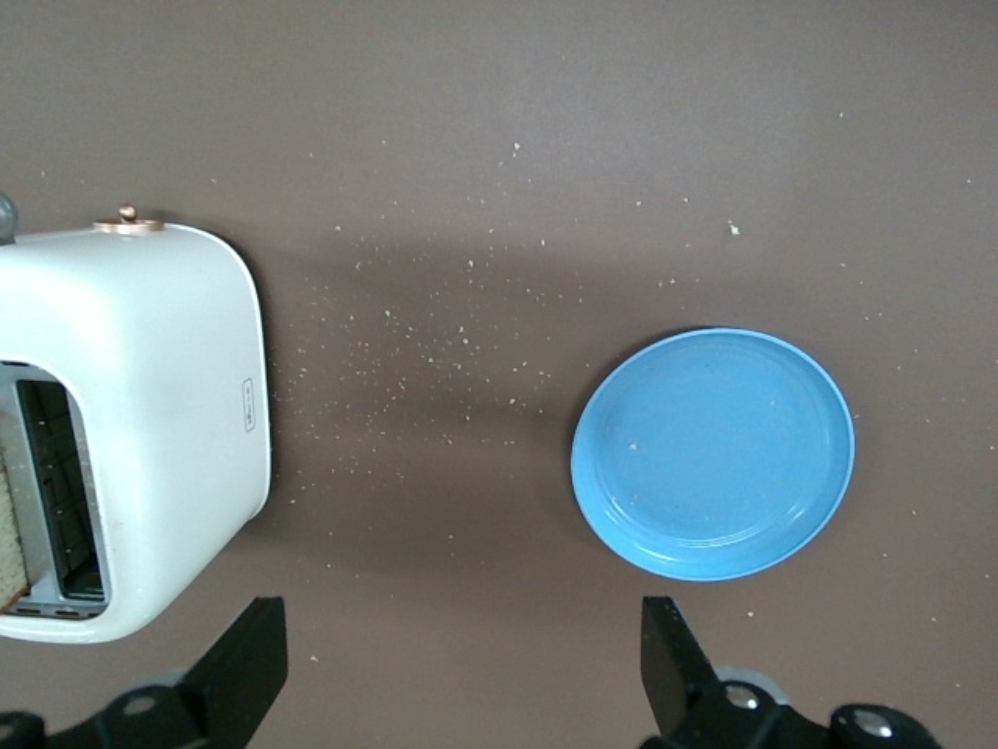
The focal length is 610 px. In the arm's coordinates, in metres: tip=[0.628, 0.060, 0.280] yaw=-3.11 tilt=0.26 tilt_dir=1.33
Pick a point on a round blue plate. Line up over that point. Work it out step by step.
Round blue plate: at (714, 445)
Spot straight below the gripper: (517, 335)
Gap right in the image: about 0.144 m
Gap up in the image: about -0.083 m
Image right, in the arm's axes = (cos(yaw), sin(yaw)) = (cos(-3.11), sin(-3.11)) = (-1.000, -0.032)
Image up, in the arm's axes = (-sin(yaw), cos(yaw)) = (0.032, -1.000)
Move = gap right * image right + gap up * image up = 0.144 * (-1.000, -0.032) + (-0.083) * (0.032, -1.000) = (-0.147, 0.078) m
Target = tip + move = (0.628, 0.060) + (-0.147, 0.078) = (0.481, 0.138) m
Distance to move = sqrt((-0.147)^2 + 0.078^2) = 0.166 m
Lined up before moving (within 0.02 m)? 0.166 >= 0.02, so no
